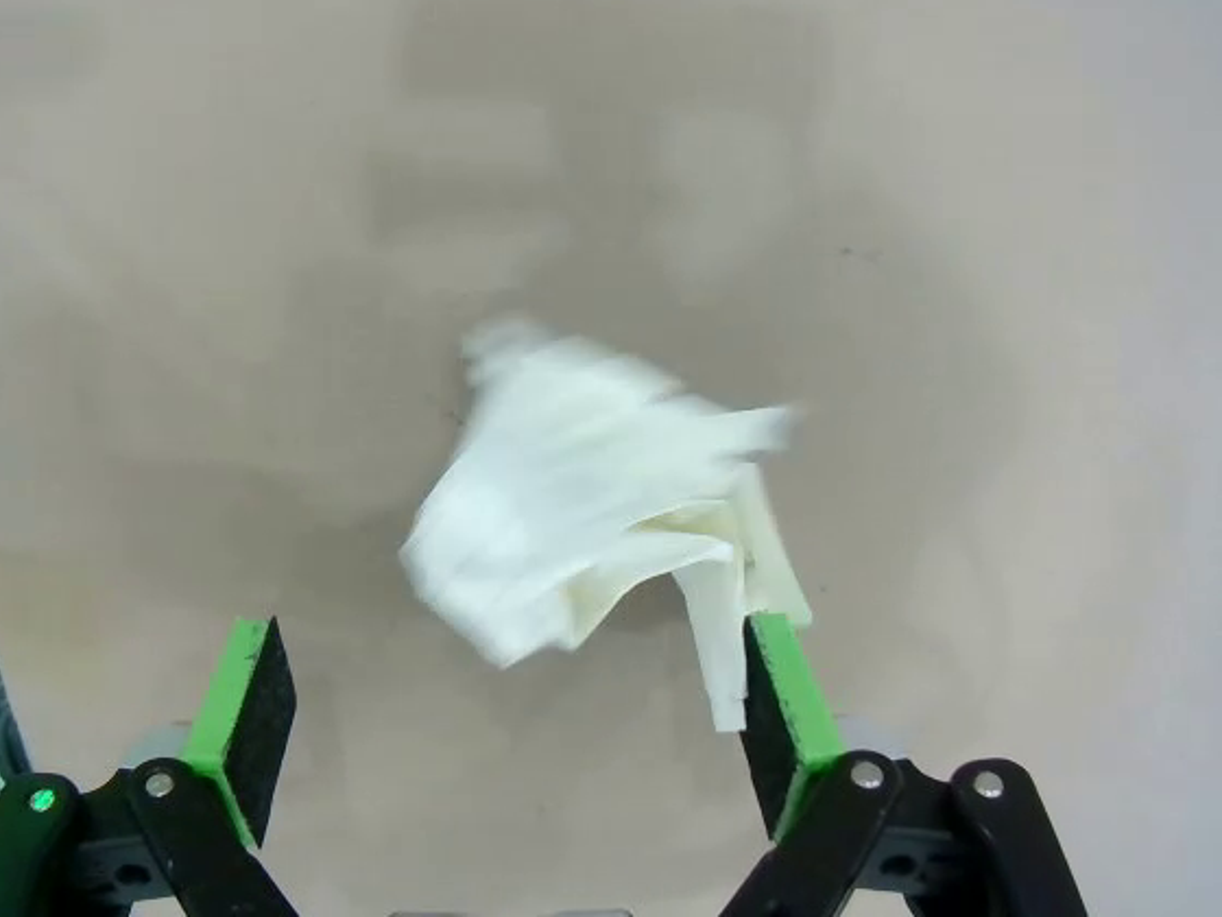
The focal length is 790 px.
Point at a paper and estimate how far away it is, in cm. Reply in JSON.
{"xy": [594, 481], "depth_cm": 14.5}
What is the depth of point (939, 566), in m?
0.156
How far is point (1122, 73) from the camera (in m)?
0.122
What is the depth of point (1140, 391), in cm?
14.1
